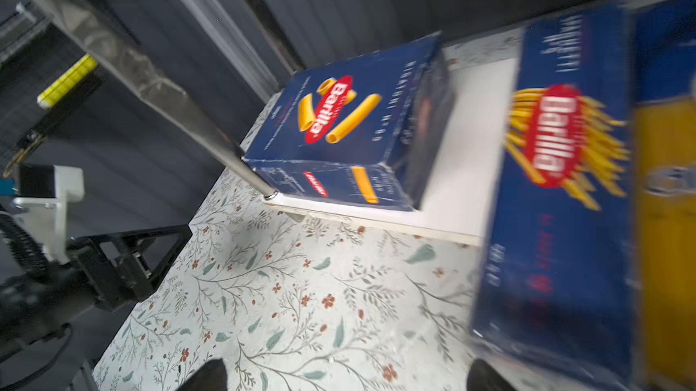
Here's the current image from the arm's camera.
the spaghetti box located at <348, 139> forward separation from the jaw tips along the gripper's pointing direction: 18.4 cm
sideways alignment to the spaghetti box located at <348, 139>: right: 0.4 cm
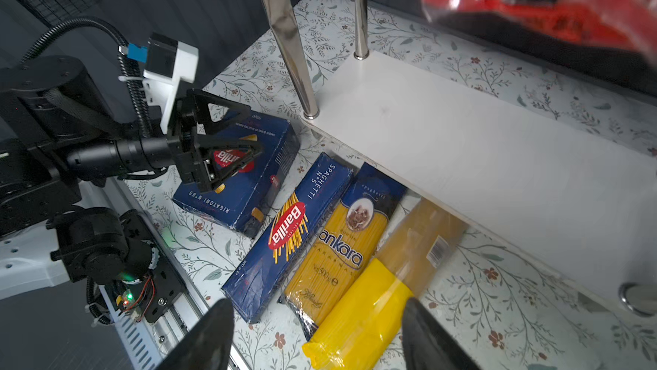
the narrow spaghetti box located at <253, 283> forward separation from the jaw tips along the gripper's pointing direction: 19.7 cm
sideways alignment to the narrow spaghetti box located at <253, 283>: left: 9.3 cm
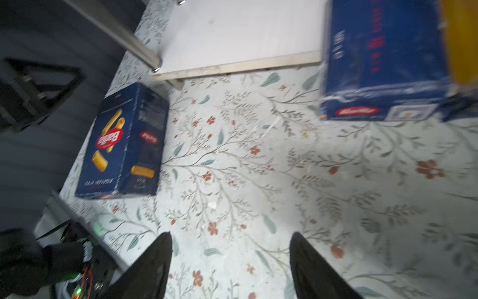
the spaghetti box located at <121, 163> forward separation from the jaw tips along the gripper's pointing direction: 16.9 cm
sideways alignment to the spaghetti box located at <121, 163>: left: 17.2 cm
